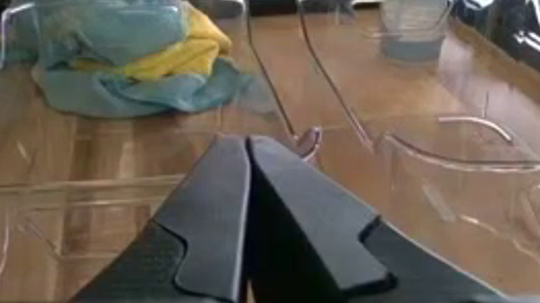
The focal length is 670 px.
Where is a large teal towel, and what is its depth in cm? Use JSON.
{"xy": [89, 27], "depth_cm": 54.4}
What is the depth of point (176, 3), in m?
0.596
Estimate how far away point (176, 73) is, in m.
0.571
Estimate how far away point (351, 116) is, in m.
0.506
